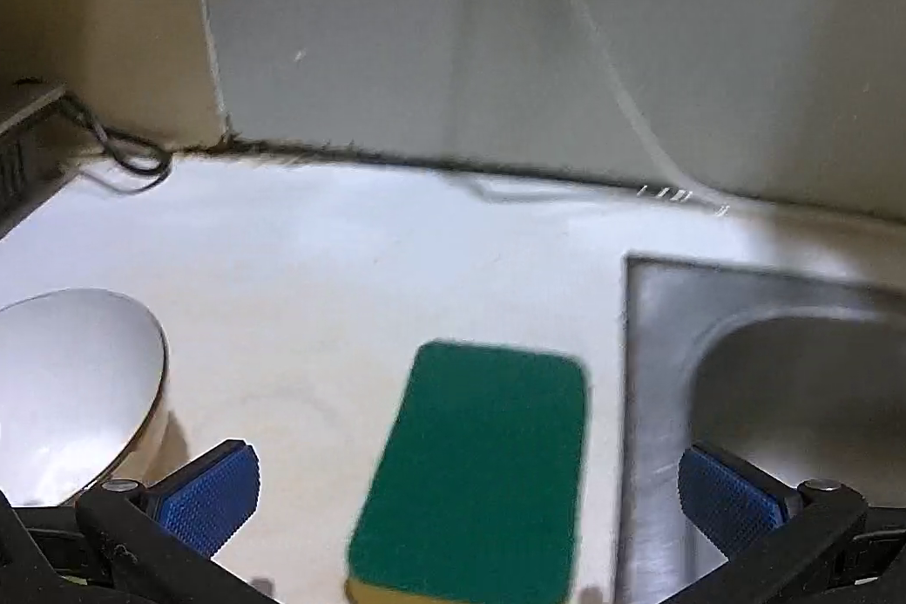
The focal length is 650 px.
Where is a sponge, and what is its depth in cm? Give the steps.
Location: (477, 471)
Opposite edges: (372, 477), (580, 496)
Span in pixels = sqrt((580 - 372)^2 + (496 - 477)^2) = 209 px
Real span: about 6.8 cm
Depth = focal length * real span / span in pixels = 650 * 6.8 / 209 = 21.1 cm
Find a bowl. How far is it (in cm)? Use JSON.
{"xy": [34, 393], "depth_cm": 22.0}
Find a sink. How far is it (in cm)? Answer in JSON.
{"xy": [904, 425], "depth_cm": 34.5}
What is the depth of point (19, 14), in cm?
39.5
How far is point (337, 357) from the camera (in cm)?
29.0
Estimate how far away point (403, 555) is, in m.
0.185
